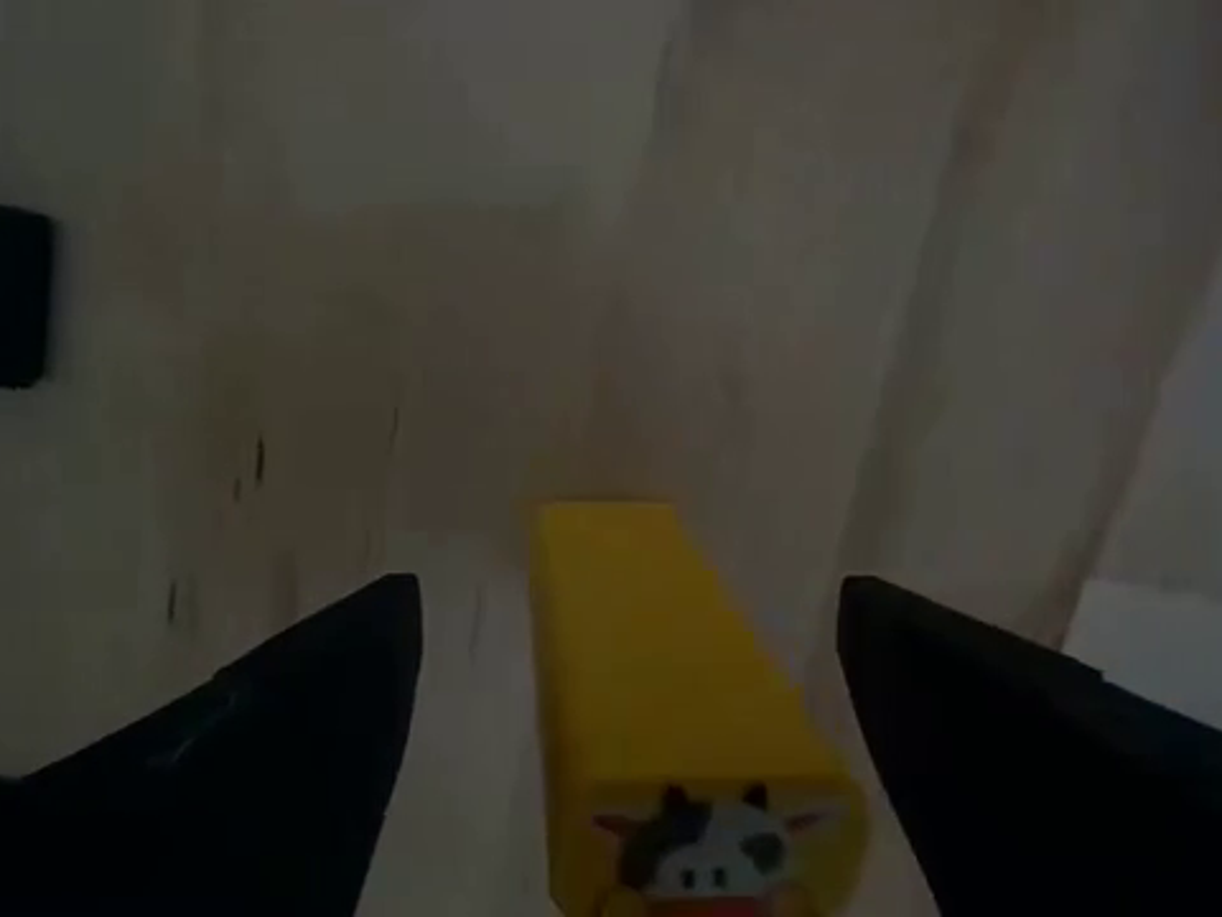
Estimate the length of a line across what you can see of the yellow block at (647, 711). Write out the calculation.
True span ≈ 2.4 cm
Opposite edges: (541, 718), (800, 703)
Span in the image = √((800 − 541)² + (718 − 703)²) = 259 px
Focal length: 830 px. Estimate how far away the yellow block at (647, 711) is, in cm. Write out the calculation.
Depth = focal length × true span / span in the image = 830 × 2.4 / 259 = 7.7 cm
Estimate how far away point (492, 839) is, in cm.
15.1
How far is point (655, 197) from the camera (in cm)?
12.7
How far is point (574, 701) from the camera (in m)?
0.074
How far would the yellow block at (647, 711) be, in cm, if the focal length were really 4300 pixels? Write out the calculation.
Depth = focal length × true span / span in the image = 4300 × 2.4 / 259 = 39.8 cm
